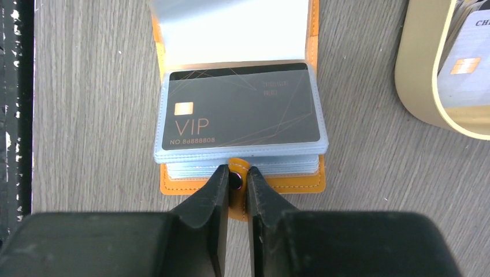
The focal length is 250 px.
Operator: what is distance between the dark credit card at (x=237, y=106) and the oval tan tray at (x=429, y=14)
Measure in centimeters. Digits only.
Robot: 11.0
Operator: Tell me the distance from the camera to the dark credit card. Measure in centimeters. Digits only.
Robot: 14.3
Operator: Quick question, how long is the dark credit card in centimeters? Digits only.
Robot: 8.4
